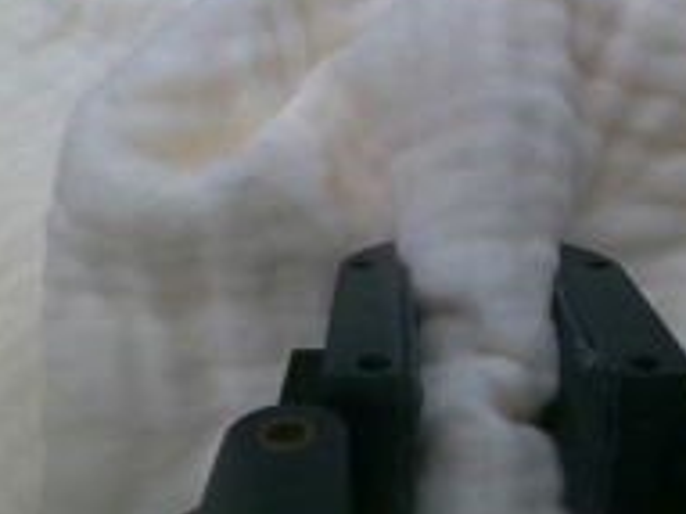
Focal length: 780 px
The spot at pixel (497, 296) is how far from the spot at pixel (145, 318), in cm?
Approximately 4.4 centimeters.

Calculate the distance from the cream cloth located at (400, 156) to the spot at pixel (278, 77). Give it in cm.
Approximately 2.7 centimeters.

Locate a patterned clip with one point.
Not in the image.

